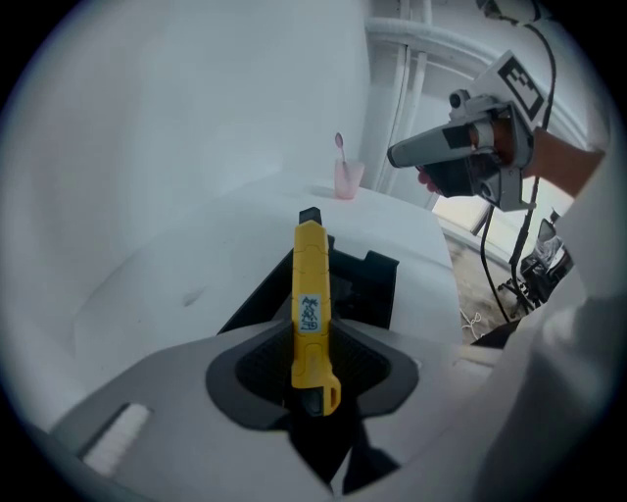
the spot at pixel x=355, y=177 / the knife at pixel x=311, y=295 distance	358 millimetres
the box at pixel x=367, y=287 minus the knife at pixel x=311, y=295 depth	96 millimetres
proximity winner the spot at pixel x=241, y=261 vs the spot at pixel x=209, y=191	the spot at pixel x=241, y=261
